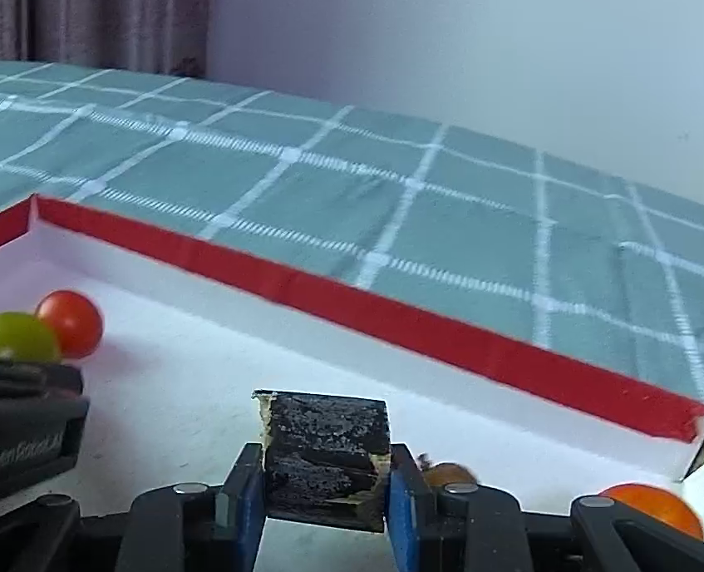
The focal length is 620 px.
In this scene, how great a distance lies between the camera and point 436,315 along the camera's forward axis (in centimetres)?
22.8

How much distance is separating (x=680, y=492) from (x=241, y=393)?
174mm

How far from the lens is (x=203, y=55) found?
4.240 feet

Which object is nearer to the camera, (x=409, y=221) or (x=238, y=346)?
(x=238, y=346)

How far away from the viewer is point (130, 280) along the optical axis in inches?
10.43

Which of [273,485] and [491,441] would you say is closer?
[273,485]

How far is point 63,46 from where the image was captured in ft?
3.095

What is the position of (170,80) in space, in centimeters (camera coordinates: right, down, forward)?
(-18.4, -21.3, 59.5)

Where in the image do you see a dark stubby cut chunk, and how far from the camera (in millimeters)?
[327,460], 127 millimeters

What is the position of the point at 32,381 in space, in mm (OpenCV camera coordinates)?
(-72, 21, 126)

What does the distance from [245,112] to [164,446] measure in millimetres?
382

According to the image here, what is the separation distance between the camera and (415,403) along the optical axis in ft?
0.765

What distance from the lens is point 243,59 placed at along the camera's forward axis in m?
1.254

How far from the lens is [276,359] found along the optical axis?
0.244 metres

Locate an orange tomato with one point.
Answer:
(656, 505)

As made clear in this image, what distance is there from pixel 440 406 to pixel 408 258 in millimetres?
123

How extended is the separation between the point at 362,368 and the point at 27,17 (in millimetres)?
982

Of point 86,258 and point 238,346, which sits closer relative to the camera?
point 238,346

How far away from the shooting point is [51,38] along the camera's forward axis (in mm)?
928
